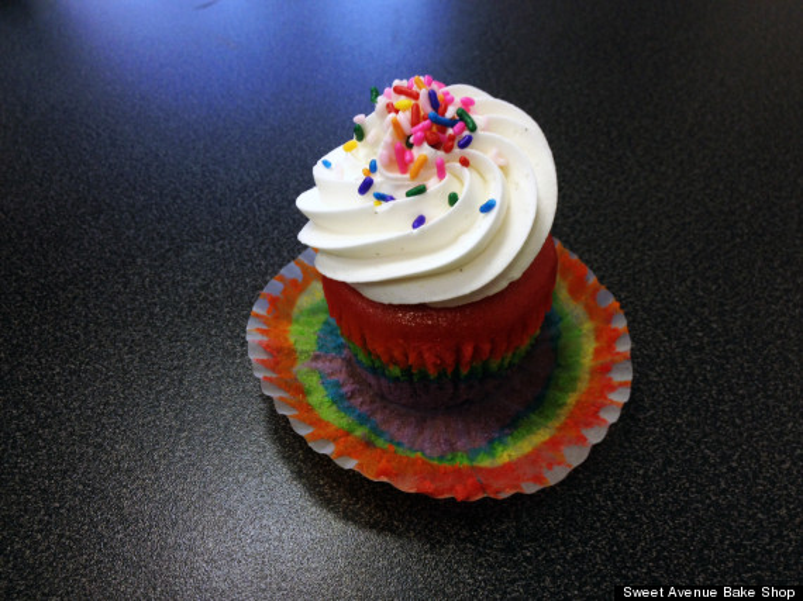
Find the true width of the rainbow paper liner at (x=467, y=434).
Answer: 0.106 m
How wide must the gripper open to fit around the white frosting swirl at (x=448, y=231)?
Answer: 0.066 m
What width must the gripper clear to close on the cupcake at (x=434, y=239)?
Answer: 0.066 m
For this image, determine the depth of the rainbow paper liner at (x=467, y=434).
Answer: 0.284 m
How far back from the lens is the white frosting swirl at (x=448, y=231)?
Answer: 0.252 m
